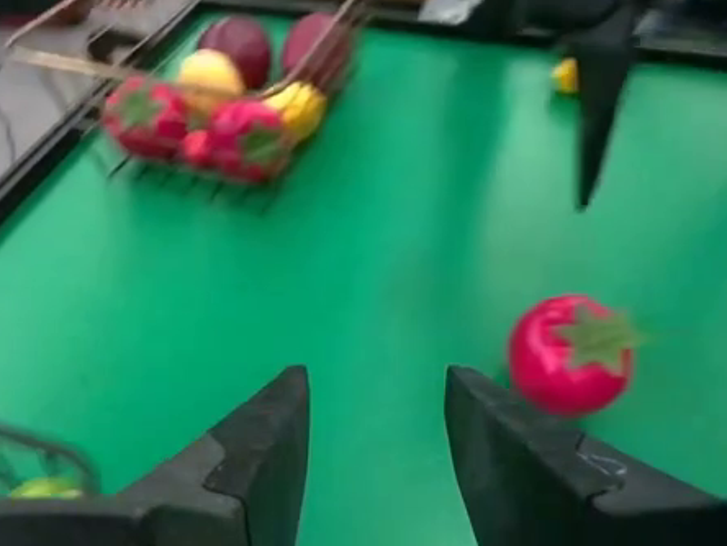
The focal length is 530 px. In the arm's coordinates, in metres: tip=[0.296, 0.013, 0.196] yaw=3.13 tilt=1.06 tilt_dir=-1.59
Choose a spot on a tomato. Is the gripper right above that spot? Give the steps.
Tomato: at (568, 351)
Going straight down, the gripper lands: below the picture
Gap right in the picture ≈ 0.118 m
Gap up in the picture ≈ 0.104 m
Picture right, in the arm's axes = (cos(yaw), sin(yaw)) = (cos(3.13), sin(3.13)) = (-1.000, 0.012)
Picture up, in the arm's axes = (-sin(yaw), cos(yaw)) = (-0.012, -1.000)
Move = gap right · picture right + gap up · picture up = 0.118 · (-1.000, 0.012) + 0.104 · (-0.012, -1.000) = (-0.119, -0.103) m
New position = tip + move = (0.296, 0.013) + (-0.119, -0.103) = (0.177, -0.090) m
Distance to move = √((-0.119)² + (-0.103)²) = 0.157 m
Lined up (within 0.02 m)? 0.157 ≥ 0.02, so no
